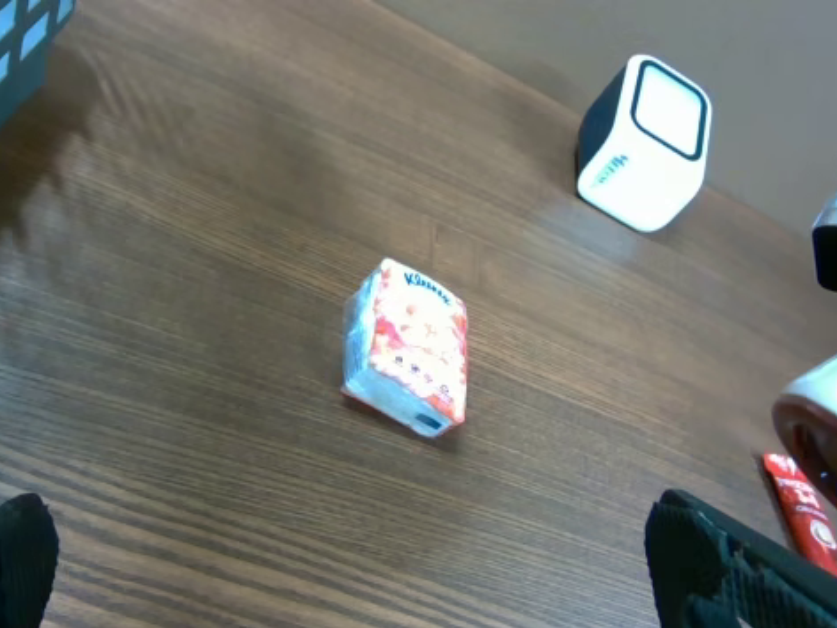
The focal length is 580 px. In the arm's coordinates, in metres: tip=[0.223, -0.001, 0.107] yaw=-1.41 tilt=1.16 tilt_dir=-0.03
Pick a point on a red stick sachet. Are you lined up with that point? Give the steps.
Red stick sachet: at (807, 522)
Going straight down, the gripper lands: below the picture
Error right in the picture ≈ 0.346 m
Error up in the picture ≈ 0.083 m
Picture right, in the arm's axes = (cos(yaw), sin(yaw)) = (cos(-1.41), sin(-1.41)) = (0.160, -0.987)
Picture up, in the arm's axes = (-sin(yaw), cos(yaw)) = (0.987, 0.160)
Move = error right × picture right + error up × picture up = 0.346 × (0.160, -0.987) + 0.083 × (0.987, 0.160) = (0.137, -0.328) m
New position = tip + move = (0.223, -0.001) + (0.137, -0.328) = (0.360, -0.329) m
Distance to move = √(0.137² + (-0.328)²) = 0.355 m
Lined up (within 0.02 m)? 0.355 ≥ 0.02, so no
